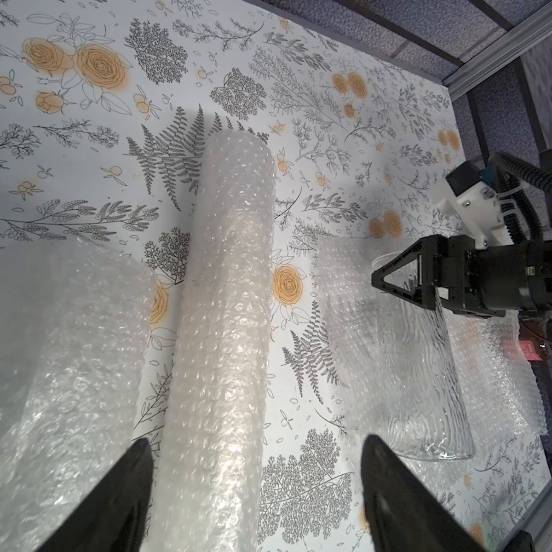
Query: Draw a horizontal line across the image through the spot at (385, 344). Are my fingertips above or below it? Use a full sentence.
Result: The fingertips appear below the spot at (385, 344) in the image.
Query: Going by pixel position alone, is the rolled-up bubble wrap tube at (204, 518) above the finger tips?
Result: No.
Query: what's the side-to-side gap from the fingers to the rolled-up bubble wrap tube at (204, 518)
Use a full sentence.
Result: The TCP must translate sideways to align with the rolled-up bubble wrap tube at (204, 518), by 1.1 in to the left.
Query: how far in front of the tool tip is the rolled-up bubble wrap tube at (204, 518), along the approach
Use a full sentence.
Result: Counting only the direction the gripper points, the rolled-up bubble wrap tube at (204, 518) is ahead of the jaw tips by 1.6 in.
